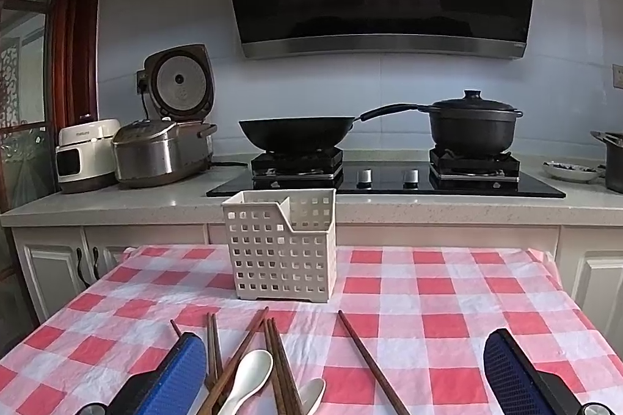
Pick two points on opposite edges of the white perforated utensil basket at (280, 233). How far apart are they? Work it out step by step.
True span ≈ 16.1 cm
Edge pixels: (279, 191), (279, 298)
Span in the image = 298 - 191 = 107 px
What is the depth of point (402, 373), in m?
0.377
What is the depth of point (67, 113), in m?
1.193
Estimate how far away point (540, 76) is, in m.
1.104
